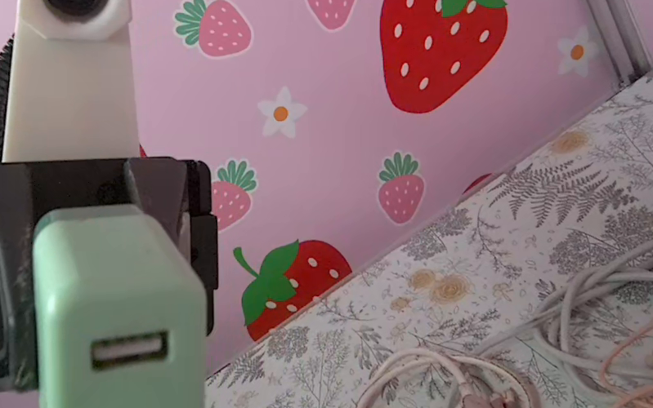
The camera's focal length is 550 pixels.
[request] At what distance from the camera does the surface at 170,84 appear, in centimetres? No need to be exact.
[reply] Depth: 65 cm.
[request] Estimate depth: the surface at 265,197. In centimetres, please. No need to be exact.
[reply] It's 74 cm away.
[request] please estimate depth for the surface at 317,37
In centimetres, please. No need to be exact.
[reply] Roughly 69 cm.
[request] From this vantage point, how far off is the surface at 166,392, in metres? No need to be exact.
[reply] Approximately 0.08 m.
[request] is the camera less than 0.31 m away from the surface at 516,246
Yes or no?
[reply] No
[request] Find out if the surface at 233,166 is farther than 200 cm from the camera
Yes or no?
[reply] No
